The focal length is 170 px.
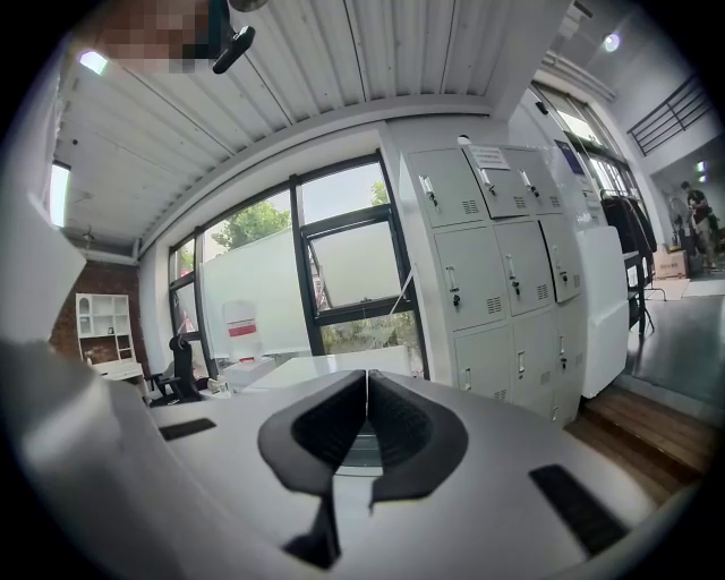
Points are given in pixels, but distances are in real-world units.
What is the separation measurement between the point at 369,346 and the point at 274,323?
1025 mm

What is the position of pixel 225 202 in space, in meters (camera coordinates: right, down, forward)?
(-1.756, -1.087, 1.690)

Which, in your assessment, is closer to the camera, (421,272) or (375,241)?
(421,272)

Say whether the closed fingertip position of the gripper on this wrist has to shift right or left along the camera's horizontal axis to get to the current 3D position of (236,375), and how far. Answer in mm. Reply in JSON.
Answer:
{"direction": "left", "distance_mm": 904}

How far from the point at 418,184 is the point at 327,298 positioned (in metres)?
1.26

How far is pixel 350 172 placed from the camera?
5.375 ft

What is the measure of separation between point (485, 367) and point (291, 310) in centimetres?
163.7

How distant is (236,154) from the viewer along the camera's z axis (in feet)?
4.46

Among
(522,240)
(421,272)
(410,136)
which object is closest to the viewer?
(522,240)

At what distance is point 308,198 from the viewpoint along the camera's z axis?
169.6 cm

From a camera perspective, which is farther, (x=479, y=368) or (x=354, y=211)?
(x=354, y=211)

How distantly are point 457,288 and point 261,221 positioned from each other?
210.7 centimetres

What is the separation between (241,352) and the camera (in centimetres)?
105.0

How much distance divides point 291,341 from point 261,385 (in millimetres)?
1396

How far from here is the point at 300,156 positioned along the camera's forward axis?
141.1 centimetres

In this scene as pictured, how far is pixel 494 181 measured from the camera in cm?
63.7

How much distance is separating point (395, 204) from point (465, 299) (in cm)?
109.7

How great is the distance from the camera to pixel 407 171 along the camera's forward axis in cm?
72.6

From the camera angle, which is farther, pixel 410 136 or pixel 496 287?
pixel 410 136

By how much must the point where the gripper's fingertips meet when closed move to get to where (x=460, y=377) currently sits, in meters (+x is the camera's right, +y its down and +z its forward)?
(0.424, 0.340, 0.540)

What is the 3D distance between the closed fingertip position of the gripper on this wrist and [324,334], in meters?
1.59

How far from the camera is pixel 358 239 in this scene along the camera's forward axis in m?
1.60

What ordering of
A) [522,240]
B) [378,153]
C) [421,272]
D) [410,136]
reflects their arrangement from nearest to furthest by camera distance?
[522,240] < [421,272] < [410,136] < [378,153]

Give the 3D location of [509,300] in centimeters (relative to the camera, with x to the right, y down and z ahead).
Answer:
(63.4, 5.6, 62.6)

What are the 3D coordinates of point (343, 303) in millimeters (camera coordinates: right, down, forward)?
(-201, 143, 1623)

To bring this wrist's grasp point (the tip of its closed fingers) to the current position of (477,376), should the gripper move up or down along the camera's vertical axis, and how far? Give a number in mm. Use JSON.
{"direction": "down", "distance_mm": 341}

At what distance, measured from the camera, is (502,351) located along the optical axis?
62.2 cm
